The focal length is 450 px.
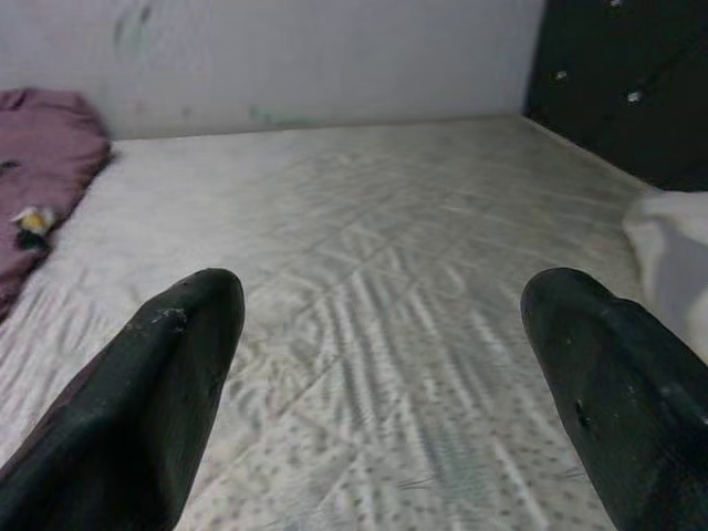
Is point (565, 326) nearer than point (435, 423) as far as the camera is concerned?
Yes

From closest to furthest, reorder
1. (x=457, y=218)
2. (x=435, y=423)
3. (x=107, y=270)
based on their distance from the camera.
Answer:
(x=435, y=423), (x=107, y=270), (x=457, y=218)

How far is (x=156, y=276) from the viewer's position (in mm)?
695

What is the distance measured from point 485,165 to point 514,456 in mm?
768

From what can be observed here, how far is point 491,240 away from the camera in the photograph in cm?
79.5

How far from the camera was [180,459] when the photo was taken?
7.1 centimetres

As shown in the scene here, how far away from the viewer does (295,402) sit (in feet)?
1.651

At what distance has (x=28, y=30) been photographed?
1.027 m

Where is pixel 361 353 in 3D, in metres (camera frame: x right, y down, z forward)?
(0.004, 0.107, 0.565)

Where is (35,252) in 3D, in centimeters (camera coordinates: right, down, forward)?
(-52.0, -2.7, 71.6)

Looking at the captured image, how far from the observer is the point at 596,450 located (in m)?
0.075

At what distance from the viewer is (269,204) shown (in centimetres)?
88.8

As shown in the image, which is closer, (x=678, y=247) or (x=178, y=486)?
(x=178, y=486)

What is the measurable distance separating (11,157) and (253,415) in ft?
2.873

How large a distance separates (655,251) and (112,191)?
994 mm

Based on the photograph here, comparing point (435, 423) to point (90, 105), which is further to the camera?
point (90, 105)

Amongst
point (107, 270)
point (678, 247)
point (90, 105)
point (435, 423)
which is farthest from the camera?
point (90, 105)

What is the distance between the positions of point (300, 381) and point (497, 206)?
0.572 m

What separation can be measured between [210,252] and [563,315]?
0.724 metres

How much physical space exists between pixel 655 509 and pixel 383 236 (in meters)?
0.743

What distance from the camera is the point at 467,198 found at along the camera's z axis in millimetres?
926

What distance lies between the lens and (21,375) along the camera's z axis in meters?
0.534

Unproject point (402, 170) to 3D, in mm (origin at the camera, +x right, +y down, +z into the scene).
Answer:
(102, -227, 1036)
